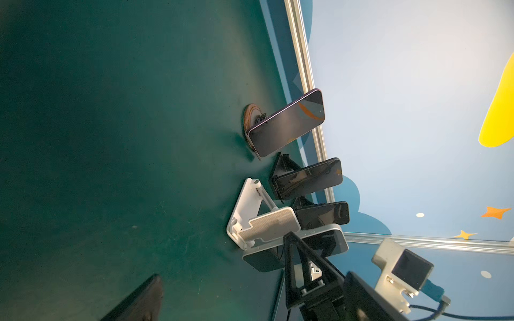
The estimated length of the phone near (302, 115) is 14.3 cm.
